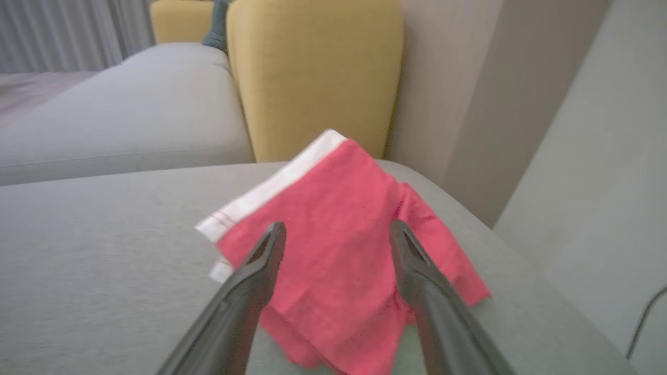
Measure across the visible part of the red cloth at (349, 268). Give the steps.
Actual size: about 13.1 cm
Opposite edges: (294, 182), (397, 343)
Size in pixels = sqrt((397 - 294)^2 + (343 - 182)^2) = 191 px
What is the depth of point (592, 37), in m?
0.44
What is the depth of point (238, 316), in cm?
6.8
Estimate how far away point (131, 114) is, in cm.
58.6
